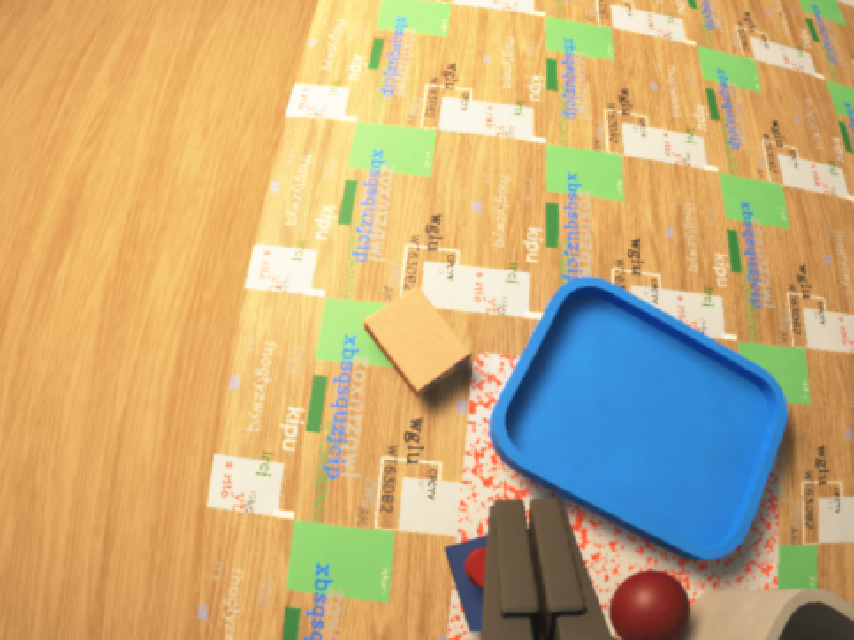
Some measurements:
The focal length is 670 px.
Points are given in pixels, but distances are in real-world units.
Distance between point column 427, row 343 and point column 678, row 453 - 0.216 metres
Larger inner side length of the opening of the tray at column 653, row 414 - 0.207 metres
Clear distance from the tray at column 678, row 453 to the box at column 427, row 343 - 0.034 metres
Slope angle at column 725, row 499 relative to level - 0 degrees
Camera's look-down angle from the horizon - 69 degrees
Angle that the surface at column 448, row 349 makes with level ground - 0 degrees
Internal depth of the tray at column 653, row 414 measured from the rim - 0.016 metres
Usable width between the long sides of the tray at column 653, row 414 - 0.152 metres
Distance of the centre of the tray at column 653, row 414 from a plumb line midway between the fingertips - 0.202 metres
